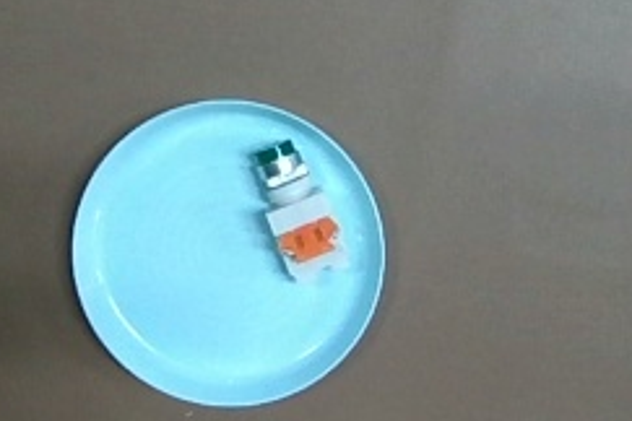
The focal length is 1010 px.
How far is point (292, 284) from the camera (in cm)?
60.8
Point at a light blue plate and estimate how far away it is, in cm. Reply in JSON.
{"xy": [188, 292], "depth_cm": 61.0}
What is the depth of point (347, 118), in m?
0.60
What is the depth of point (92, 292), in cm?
60.5
